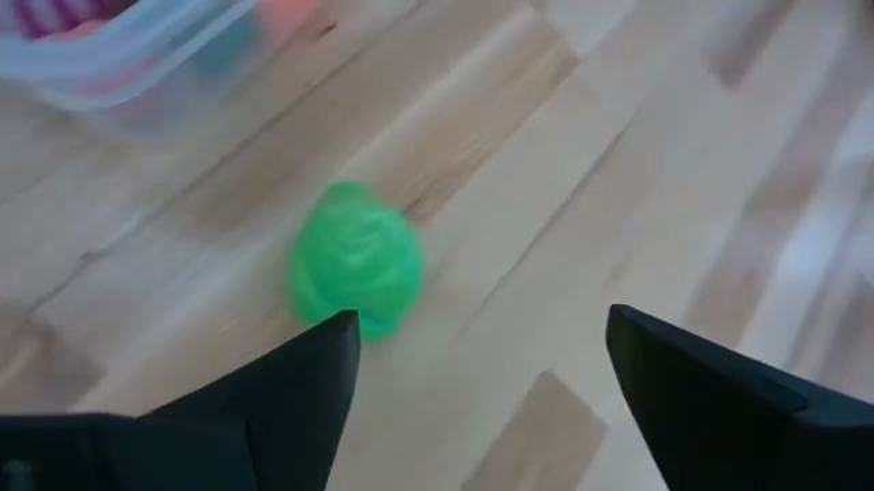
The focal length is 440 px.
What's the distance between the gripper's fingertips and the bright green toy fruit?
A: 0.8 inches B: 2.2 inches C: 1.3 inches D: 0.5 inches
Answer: B
